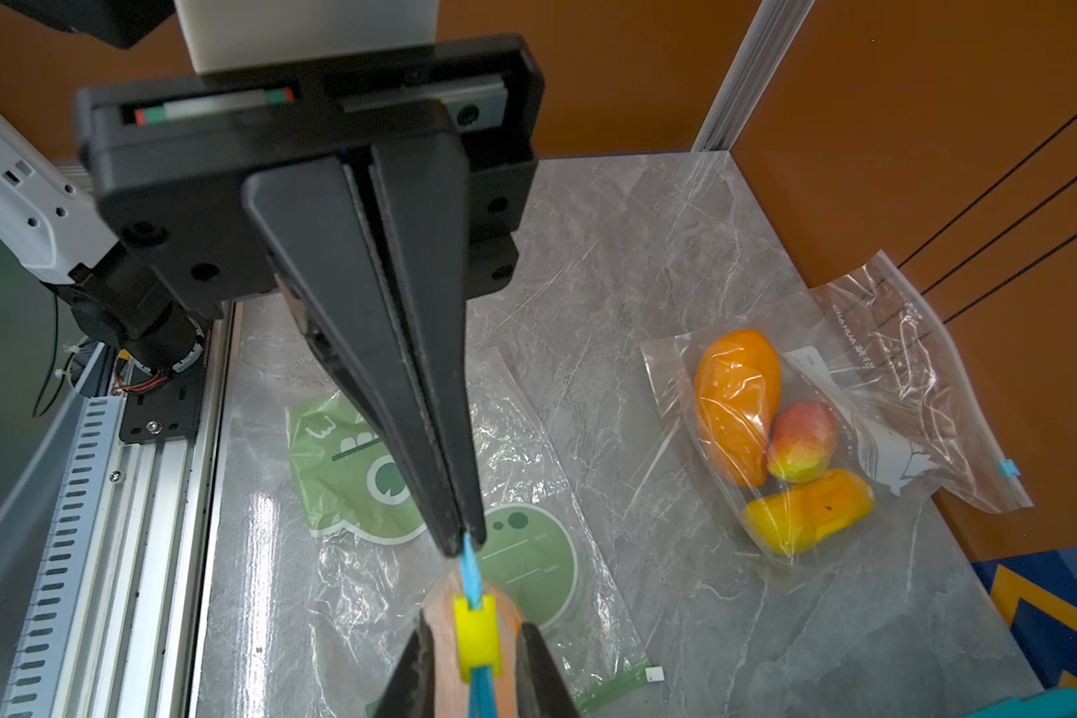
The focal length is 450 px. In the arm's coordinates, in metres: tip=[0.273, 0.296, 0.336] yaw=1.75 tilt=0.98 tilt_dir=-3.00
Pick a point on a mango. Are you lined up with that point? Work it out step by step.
Mango: at (791, 519)
Where the gripper would land, going straight down: (479, 648)
Error right in the picture ≈ 0.284 m
Error up in the picture ≈ 0.103 m
Picture right, in the arm's axes = (cos(yaw), sin(yaw)) = (cos(1.75), sin(1.75)) = (-0.178, 0.984)
Picture up, in the arm's axes = (-sin(yaw), cos(yaw)) = (-0.984, -0.178)
Move = error right × picture right + error up × picture up = 0.284 × (-0.178, 0.984) + 0.103 × (-0.984, -0.178) = (-0.152, 0.261) m
Goal = tip + move = (0.273, 0.296) + (-0.152, 0.261) = (0.121, 0.557) m
Length of the move = √((-0.152)² + 0.261²) = 0.302 m
Lined up (within 0.02 m)? 0.302 ≥ 0.02, so no
